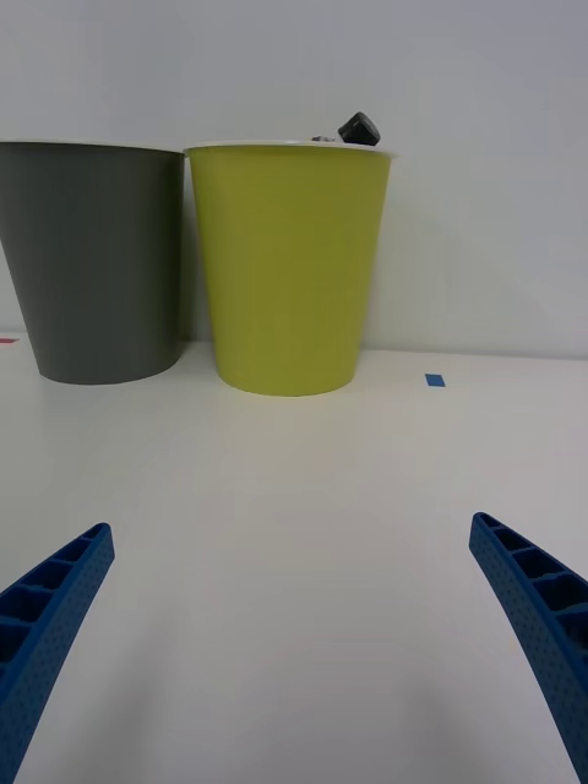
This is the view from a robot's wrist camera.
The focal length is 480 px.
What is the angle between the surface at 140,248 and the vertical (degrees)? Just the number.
9

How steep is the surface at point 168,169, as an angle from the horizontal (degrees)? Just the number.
79

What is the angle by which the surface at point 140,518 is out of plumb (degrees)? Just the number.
90

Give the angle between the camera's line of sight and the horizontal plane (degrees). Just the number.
23

